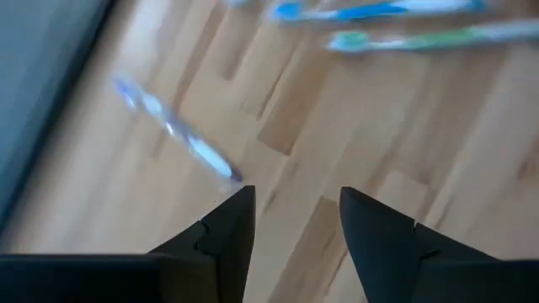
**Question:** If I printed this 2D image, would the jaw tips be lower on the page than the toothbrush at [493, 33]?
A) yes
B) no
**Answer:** A

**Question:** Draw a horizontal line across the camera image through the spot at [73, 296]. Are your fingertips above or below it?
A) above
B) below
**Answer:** A

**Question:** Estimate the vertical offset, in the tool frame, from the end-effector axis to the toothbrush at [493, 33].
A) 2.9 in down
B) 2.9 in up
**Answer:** B

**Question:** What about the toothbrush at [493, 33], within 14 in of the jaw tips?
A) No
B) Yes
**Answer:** B

